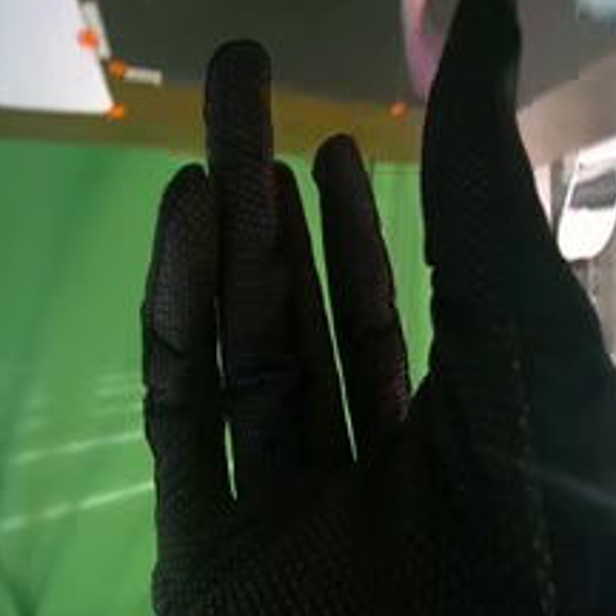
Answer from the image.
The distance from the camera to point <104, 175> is 14.2 in.
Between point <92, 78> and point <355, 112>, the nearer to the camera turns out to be point <92, 78>.
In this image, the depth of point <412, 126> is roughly 15.7 in.
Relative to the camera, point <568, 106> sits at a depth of 14.6 in.
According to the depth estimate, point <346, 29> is 9.6 in from the camera.
